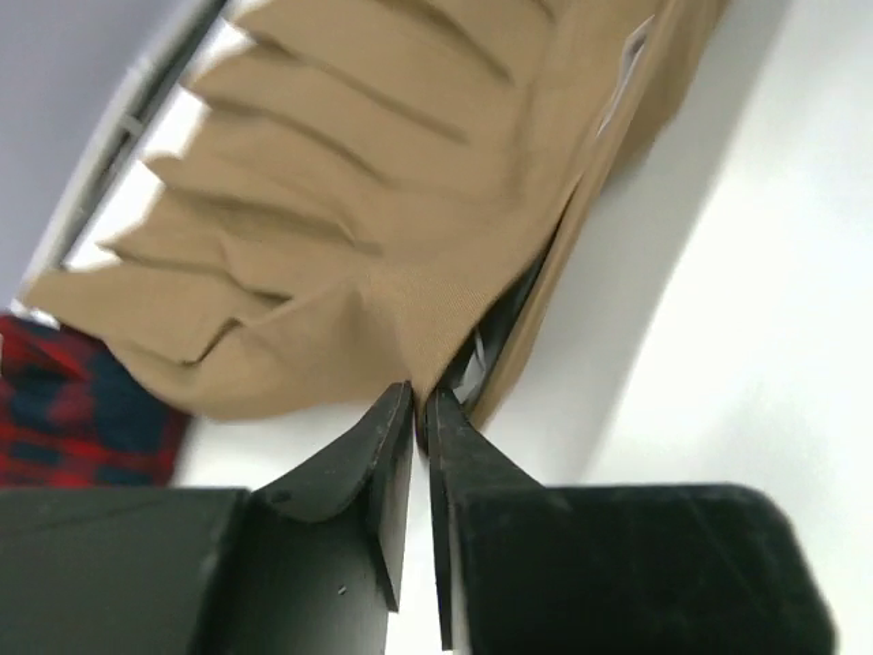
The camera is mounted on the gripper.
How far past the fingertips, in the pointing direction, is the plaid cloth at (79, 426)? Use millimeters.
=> 86
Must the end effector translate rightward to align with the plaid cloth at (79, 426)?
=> No
